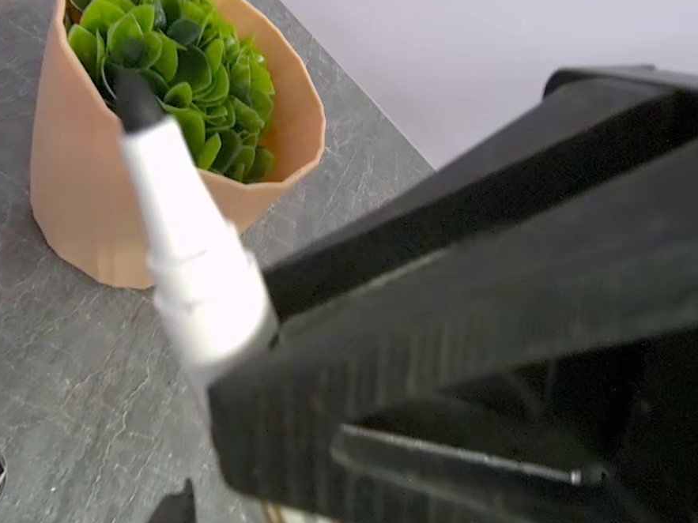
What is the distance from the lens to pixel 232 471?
6.3 cm

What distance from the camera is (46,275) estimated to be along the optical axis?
0.267 meters

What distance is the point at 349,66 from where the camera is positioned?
2.051ft

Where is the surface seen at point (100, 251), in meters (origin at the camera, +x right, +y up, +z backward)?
(-0.125, 0.005, -0.254)

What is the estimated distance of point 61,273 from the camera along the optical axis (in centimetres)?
27.2

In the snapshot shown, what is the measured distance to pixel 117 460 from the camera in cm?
25.2

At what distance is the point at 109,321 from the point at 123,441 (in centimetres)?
6.0

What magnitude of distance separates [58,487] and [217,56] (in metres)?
0.197

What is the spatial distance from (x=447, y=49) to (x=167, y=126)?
577 mm

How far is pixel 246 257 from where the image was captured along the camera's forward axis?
0.216 feet

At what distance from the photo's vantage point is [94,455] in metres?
0.246

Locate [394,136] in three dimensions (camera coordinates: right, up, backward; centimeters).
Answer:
(4.7, 13.0, -59.0)

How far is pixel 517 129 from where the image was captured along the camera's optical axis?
3.24 inches

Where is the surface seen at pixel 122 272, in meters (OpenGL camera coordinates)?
(-0.121, -0.006, -0.270)

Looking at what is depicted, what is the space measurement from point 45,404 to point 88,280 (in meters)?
0.068

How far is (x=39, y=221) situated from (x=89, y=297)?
4.7 cm

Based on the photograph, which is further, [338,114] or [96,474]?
[338,114]

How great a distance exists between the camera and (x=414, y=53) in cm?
59.7

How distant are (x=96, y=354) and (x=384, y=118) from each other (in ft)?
1.372
